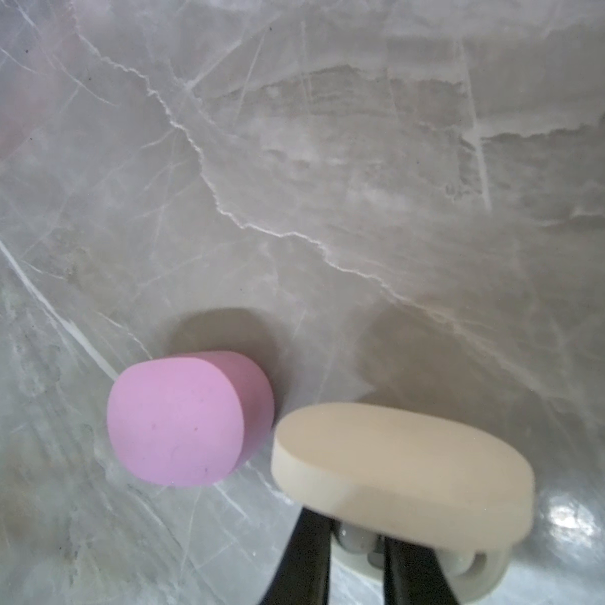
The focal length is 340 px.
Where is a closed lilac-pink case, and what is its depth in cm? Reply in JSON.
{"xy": [187, 419], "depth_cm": 11.0}
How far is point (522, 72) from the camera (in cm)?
10.2
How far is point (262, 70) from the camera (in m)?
0.129
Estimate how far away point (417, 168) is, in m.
0.112
